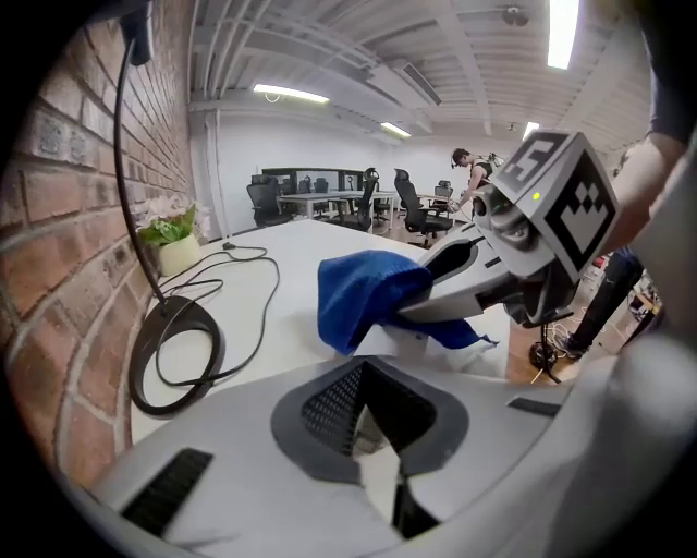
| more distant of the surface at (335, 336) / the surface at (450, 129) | surface at (450, 129) |
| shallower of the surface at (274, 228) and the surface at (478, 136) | surface at (274, 228) |
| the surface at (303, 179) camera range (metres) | 3.5 |
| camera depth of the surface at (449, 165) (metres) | 3.9 |
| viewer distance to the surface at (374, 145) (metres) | 4.6 |
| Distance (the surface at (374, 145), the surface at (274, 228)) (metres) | 5.6 |
